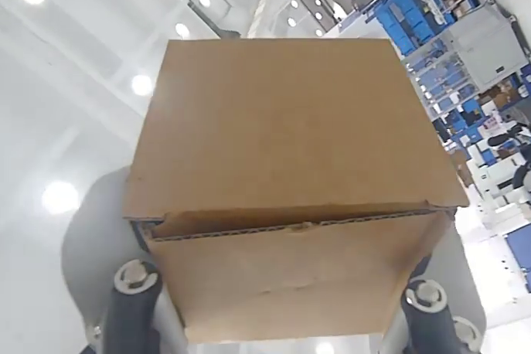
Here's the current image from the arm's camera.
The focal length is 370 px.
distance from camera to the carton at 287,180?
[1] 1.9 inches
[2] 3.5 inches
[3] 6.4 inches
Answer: 2
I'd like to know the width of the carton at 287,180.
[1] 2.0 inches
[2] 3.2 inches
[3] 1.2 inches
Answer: 2
